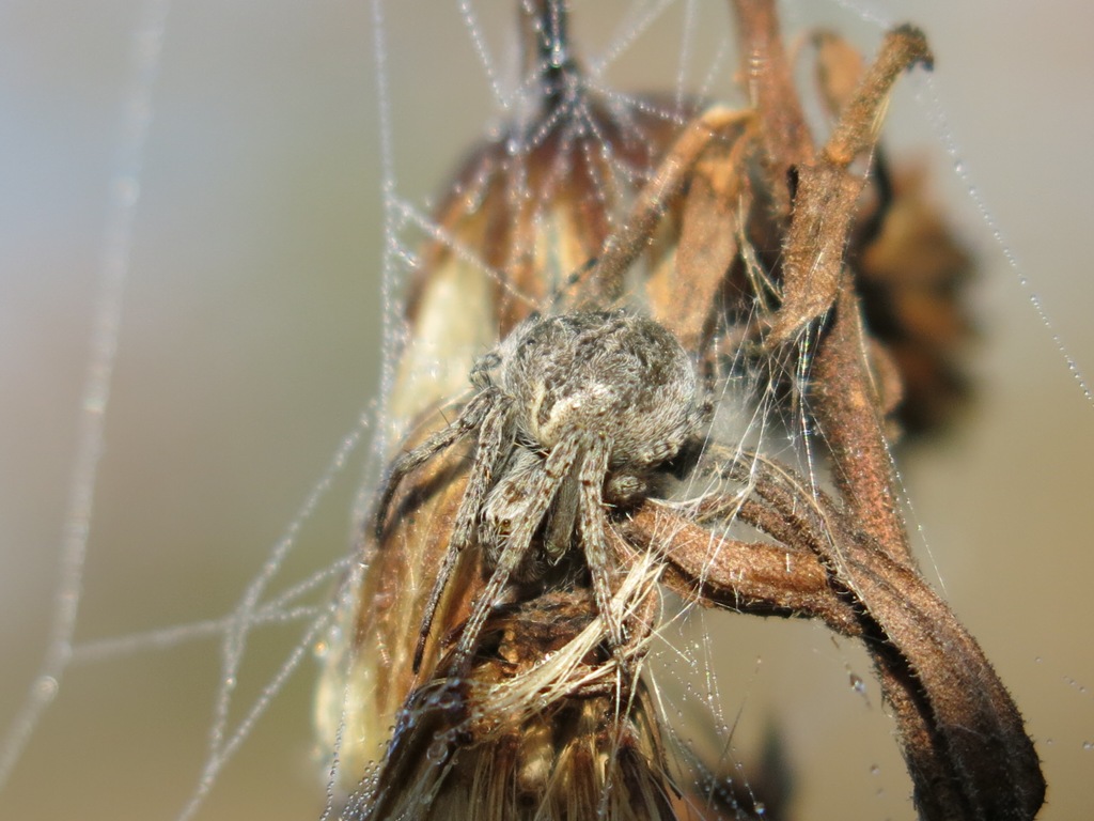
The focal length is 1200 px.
### distance from camera to point (x=784, y=599)?
A: 55 millimetres
B: 33 millimetres
C: 90 millimetres
B

### Measure how far point (x=607, y=362) and the grey spider seen at (x=559, y=449) are from each other. In millimeters, please.
3 millimetres

### depth from camera for the grey spider seen at (x=559, y=449)
A: 74 millimetres
B: 156 millimetres
C: 35 millimetres
D: 17 millimetres
C

